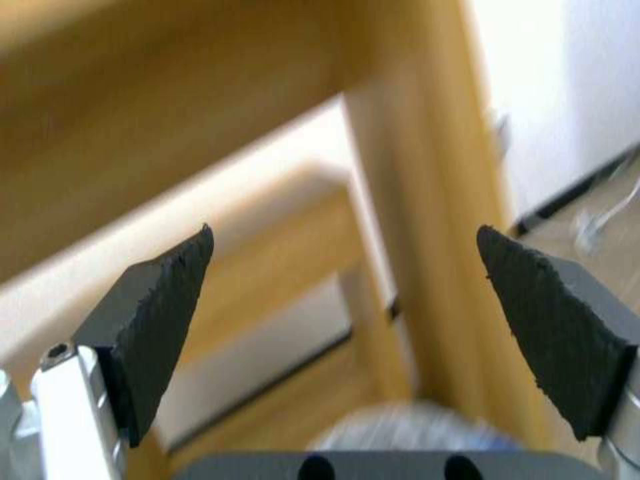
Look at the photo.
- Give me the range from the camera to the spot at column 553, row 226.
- ~1.124 m
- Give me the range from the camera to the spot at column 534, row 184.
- ~1.139 m
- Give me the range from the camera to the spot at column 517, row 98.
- ~1.072 m
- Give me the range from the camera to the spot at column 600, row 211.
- ~1.080 m
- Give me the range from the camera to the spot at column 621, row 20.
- ~1.097 m
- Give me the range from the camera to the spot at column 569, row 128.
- ~1.128 m
